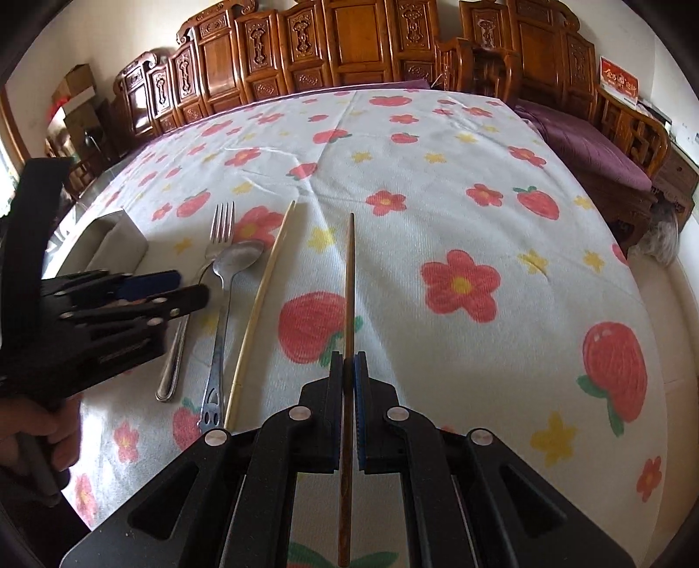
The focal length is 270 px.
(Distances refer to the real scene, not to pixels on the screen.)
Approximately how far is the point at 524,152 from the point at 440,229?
0.22 metres

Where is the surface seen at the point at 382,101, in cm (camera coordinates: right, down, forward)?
(6.2, -35.4, 39.8)

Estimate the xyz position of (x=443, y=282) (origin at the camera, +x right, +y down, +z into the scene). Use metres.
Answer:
(0.062, -0.008, 0.167)

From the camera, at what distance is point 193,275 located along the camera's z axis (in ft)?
0.67

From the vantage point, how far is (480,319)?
0.15 meters

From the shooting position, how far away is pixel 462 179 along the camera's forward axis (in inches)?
9.01

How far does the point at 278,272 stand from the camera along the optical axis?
0.19 metres

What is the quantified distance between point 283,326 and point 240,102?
1.39 metres

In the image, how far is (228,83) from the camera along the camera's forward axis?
93.5 cm

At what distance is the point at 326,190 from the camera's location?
0.789 ft

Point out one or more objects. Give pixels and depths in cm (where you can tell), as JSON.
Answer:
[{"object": "metal fork", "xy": [221, 227], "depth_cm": 22.9}, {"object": "brown chopstick", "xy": [350, 280]}, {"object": "metal spoon", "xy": [227, 284], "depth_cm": 18.6}, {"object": "pale chopstick", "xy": [259, 300], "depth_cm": 17.8}]

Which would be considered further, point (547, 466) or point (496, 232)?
point (496, 232)

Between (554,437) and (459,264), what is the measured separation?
0.13m

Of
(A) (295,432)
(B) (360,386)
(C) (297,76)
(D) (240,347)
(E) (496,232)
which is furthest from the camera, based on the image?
(C) (297,76)

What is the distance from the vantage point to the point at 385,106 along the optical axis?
377 millimetres

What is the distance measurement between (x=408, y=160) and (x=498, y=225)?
12.3cm

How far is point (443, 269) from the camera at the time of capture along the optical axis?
172mm

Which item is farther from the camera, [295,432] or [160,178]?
[160,178]
